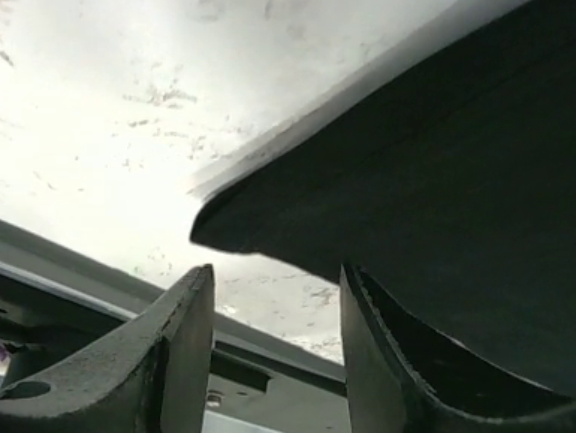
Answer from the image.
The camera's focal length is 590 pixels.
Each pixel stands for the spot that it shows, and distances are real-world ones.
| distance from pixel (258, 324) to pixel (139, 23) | 17.4 centimeters. |
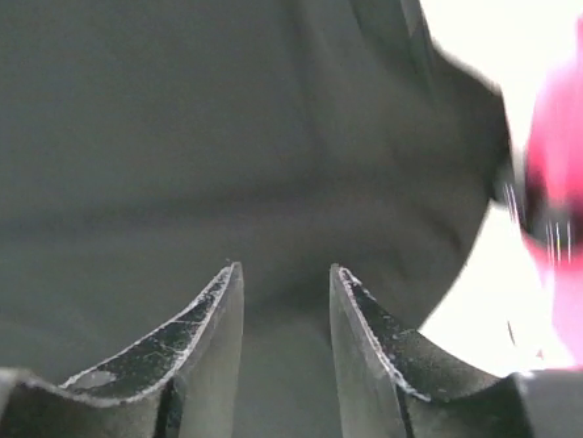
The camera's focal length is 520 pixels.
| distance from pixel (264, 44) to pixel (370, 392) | 24.4 centimeters. |
